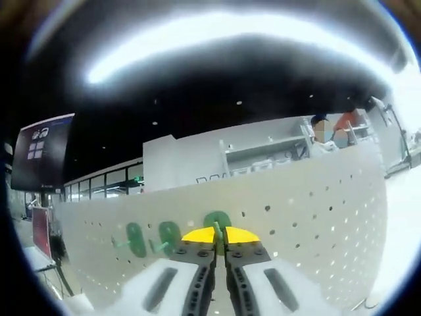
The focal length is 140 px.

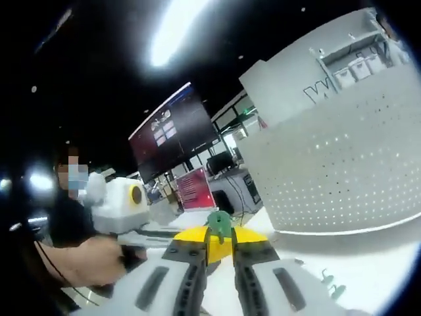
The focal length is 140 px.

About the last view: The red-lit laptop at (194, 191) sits 2.7 ft from the camera.
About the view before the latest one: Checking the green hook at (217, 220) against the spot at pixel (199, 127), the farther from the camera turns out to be the spot at pixel (199, 127).
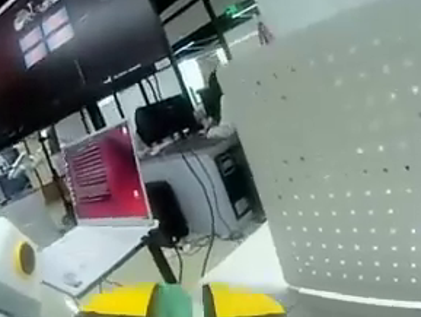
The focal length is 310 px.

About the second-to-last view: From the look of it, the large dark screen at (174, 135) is 2.3 ft from the camera.
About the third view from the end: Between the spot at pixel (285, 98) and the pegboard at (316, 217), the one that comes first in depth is the pegboard at (316, 217).
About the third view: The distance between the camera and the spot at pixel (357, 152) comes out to 1.0 ft.
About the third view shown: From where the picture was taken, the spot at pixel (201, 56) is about 14.6 ft away.
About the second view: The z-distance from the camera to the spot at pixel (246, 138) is 1.3 ft.
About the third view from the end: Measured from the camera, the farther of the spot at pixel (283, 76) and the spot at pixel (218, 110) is the spot at pixel (218, 110).
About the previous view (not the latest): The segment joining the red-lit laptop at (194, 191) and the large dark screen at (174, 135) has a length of 1.1 ft.
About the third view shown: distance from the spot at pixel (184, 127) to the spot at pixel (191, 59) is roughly 6.1 ft
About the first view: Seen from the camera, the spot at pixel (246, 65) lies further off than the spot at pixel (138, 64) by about 1.3 ft.
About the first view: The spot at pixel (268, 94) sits 7.4 ft from the camera.
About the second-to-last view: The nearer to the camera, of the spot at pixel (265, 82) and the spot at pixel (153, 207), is the spot at pixel (265, 82).
